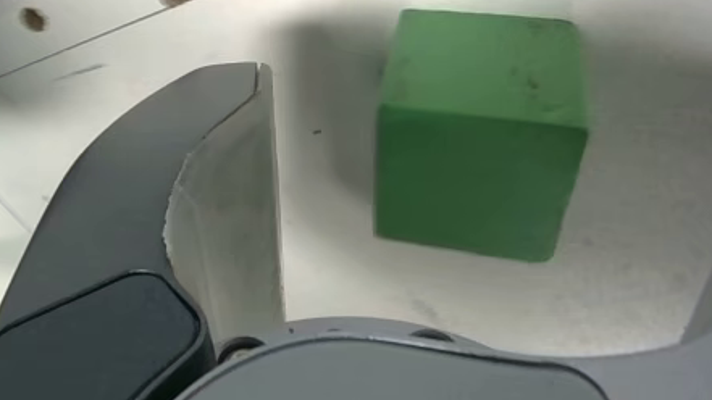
The green cube has a depth from the camera of 12 centimetres.
Edge to edge, the green cube spans 4 centimetres.
